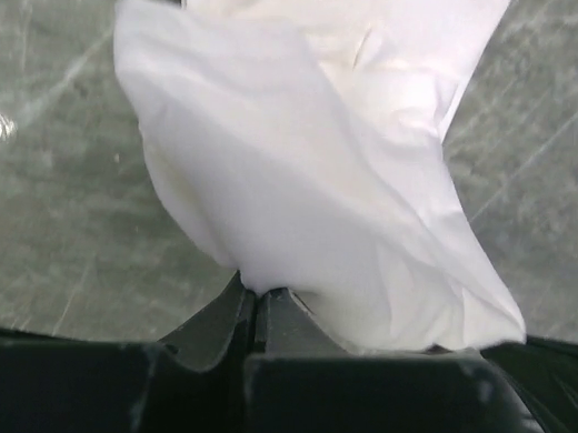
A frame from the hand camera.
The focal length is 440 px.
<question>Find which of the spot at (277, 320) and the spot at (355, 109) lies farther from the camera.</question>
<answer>the spot at (355, 109)</answer>
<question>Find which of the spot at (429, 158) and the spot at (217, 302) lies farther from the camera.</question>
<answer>the spot at (429, 158)</answer>
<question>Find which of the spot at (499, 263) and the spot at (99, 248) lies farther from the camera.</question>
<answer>the spot at (499, 263)</answer>
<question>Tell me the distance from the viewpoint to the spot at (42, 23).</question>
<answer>approx. 203 mm</answer>
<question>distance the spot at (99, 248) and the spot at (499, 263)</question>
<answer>approx. 344 mm</answer>
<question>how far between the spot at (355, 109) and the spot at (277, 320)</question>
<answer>approx. 197 mm</answer>
